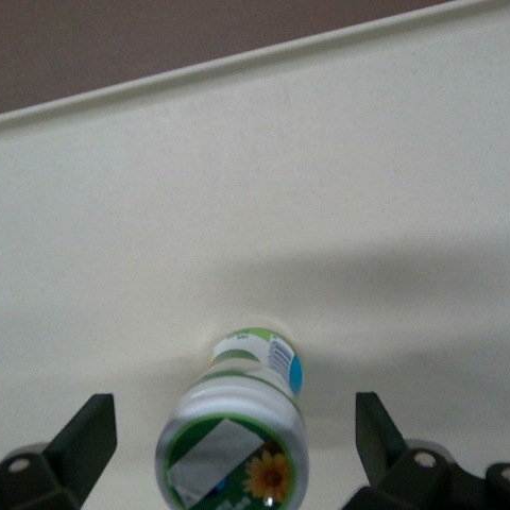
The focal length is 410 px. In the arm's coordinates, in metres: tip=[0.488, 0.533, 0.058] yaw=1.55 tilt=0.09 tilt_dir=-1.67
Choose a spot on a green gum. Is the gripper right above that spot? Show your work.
Green gum: at (237, 441)
Where the gripper would land: (237, 396)
Offset right in the image: about 0.003 m
Offset up in the image: about -0.005 m
Image right, in the arm's axes = (cos(yaw), sin(yaw)) = (cos(1.55), sin(1.55)) = (0.021, 1.000)
Image up, in the arm's axes = (-sin(yaw), cos(yaw)) = (-1.000, 0.021)
Move = offset right * image right + offset up * image up = 0.003 * (0.021, 1.000) + (-0.005) * (-1.000, 0.021) = (0.005, 0.003) m
Target = tip + move = (0.488, 0.533) + (0.005, 0.003) = (0.493, 0.536) m
Distance to move = sqrt(0.005^2 + 0.003^2) = 0.006 m
Lined up (within 0.02 m)? 0.006 < 0.02, so yes
